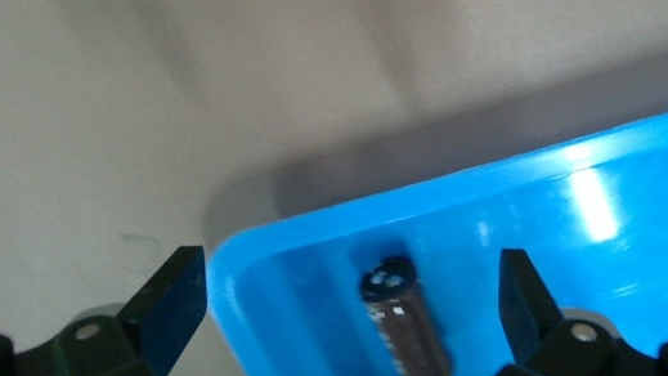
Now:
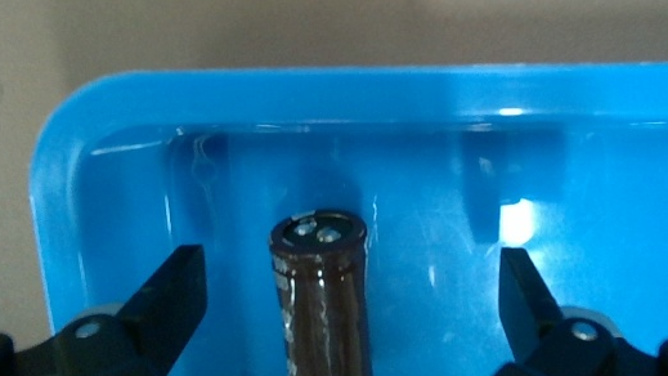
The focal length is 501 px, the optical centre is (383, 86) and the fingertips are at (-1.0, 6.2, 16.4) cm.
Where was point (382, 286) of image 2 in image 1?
[440, 292]
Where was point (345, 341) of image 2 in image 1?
[424, 340]
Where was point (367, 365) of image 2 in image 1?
[443, 344]
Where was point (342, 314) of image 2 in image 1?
[417, 325]
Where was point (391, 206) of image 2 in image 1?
[432, 243]
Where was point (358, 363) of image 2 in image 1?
[436, 349]
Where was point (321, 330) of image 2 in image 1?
[406, 339]
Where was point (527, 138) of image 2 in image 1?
[526, 191]
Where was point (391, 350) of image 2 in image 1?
[459, 327]
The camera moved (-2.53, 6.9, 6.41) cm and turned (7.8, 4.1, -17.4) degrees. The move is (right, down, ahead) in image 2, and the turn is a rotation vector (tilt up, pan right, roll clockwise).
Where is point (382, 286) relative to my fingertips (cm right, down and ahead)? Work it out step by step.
In image 1: (440, 292)
Lens distortion: small
With the camera's turn undone = (440, 292) rotated by (-7.8, -4.1, 17.4) degrees = (328, 379)
Shift in y = 379 − 286 = 93 px
Pixels from centre = 379 − 86 = 293 px
Depth = (focal length × move down − pixels from centre × move ahead) / shift = (501 × 6.9 − 293 × 6.41) / 93 = (3456.9 − 1878.13) / 93 = 1578.77 / 93 = 17.0 cm
Right of the camera = (x − centre x) × depth / focal length = (382 − 383) × 17.0 / 501 = 0.0 cm
Down from the camera = (y − centre y) × depth / focal length = (286 − 86) × 17.0 / 501 = 6.8 cm
From the fingertips = (right, down, depth) − fingertips = (0.0, 6.8, 17.0) − (-1.0, 6.2, 16.4) = (1.0, 0.6, 0.6) cm
Would the fingertips close on that exact spot? maybe
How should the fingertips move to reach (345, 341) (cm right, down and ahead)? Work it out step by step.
In image 1: (424, 340)
Lens distortion: small
With the camera's turn undone = (424, 340) rotated by (-7.8, -4.1, 17.4) degrees = (295, 428)
Shift in y = 428 − 341 = 87 px
Pixels from centre = 428 − 86 = 342 px
Depth = (focal length × move down − pixels from centre × move ahead) / shift = (501 × 6.9 − 342 × 6.41) / 87 = (3456.9 − 2192.22) / 87 = 1264.68 / 87 = 14.5 cm
Right of the camera = (x − centre x) × depth / focal length = (345 − 383) × 14.5 / 501 = -1.1 cm
Down from the camera = (y − centre y) × depth / focal length = (341 − 86) × 14.5 / 501 = 7.4 cm
From the fingertips = (right, down, depth) − fingertips = (-1.1, 7.4, 14.5) − (-1.0, 6.2, 16.4) = (-0.1, 1.2, -1.9) cm
Would the fingertips close on that exact spot? maybe
